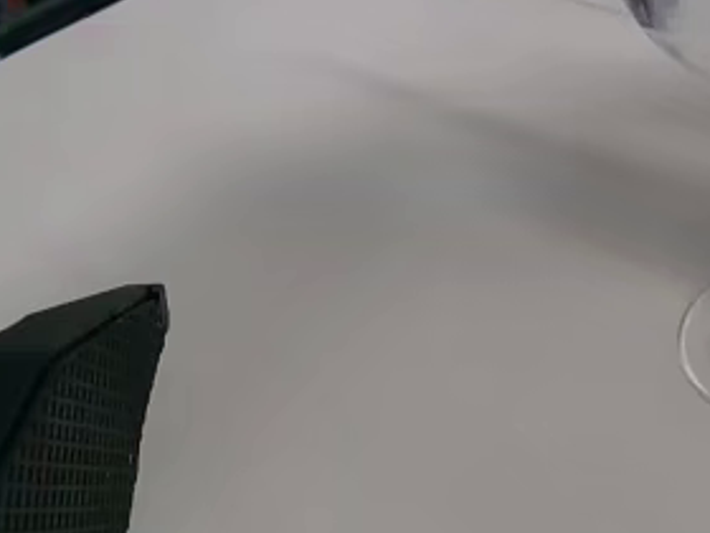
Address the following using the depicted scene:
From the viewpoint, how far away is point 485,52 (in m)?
0.449

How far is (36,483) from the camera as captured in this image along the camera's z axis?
0.071m

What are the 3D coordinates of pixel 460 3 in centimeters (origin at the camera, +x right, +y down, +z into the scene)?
(5.4, -13.2, 50.0)

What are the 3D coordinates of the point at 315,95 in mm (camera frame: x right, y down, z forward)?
(-18, -79, 467)

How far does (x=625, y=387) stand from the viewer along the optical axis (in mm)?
267

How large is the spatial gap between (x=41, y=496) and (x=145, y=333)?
0.030 metres

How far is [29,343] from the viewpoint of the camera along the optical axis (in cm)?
8.2

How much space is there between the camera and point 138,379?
0.096 m

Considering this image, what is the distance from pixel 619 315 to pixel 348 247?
0.352 ft

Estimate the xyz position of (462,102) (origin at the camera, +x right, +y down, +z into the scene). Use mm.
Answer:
(46, -68, 417)

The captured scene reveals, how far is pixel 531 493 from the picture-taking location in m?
0.249

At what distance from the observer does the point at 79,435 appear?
79mm

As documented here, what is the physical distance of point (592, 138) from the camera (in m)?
0.365

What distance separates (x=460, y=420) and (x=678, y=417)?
5.8 cm

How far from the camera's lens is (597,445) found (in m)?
0.254
